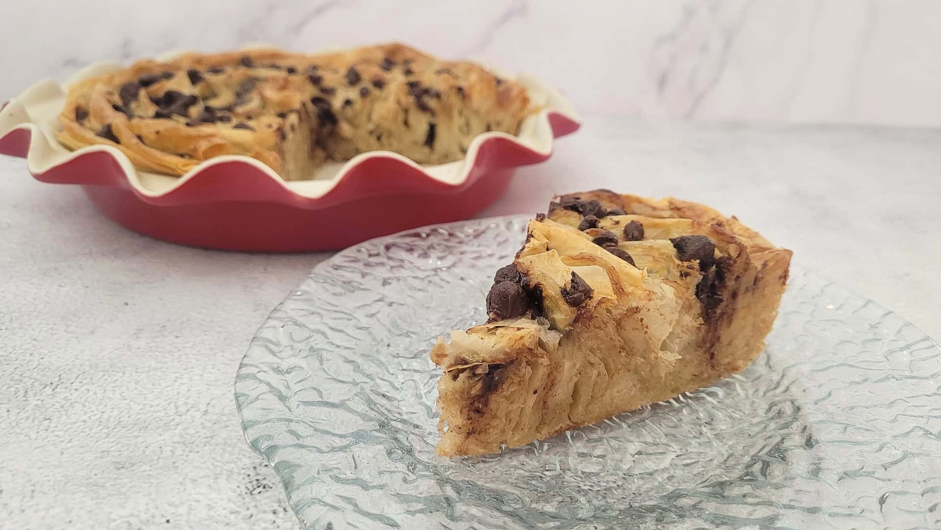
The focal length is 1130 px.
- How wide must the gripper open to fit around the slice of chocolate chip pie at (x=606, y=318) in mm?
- about 67 millimeters
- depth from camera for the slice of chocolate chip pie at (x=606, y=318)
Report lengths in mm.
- about 334 millimeters
